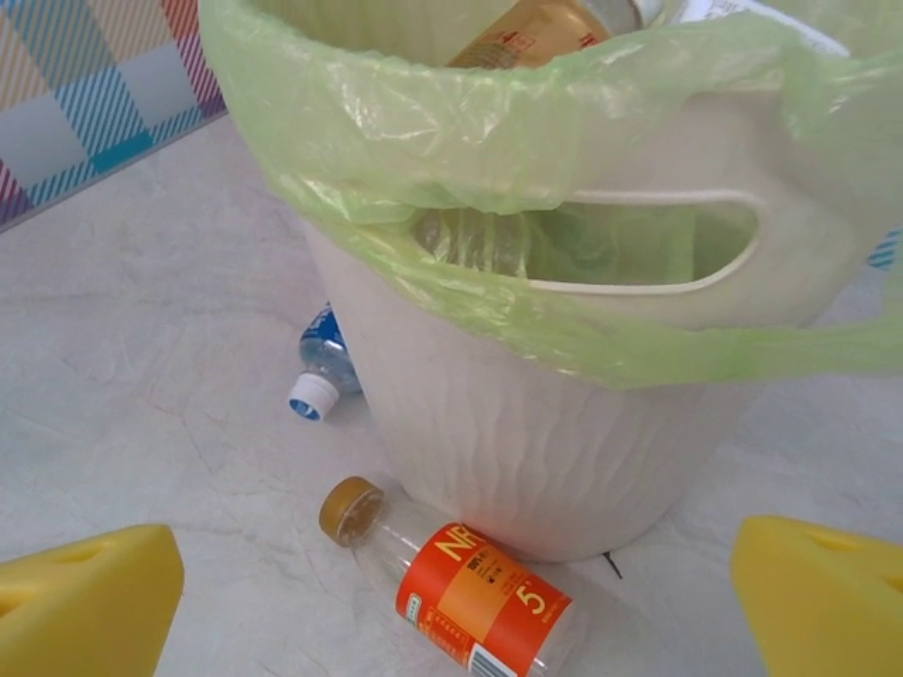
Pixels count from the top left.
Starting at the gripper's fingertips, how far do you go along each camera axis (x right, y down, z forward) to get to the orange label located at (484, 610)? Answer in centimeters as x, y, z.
(1.8, 9.5, 17.3)
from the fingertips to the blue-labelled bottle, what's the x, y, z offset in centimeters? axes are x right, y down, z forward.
(-8.3, -0.7, 29.6)
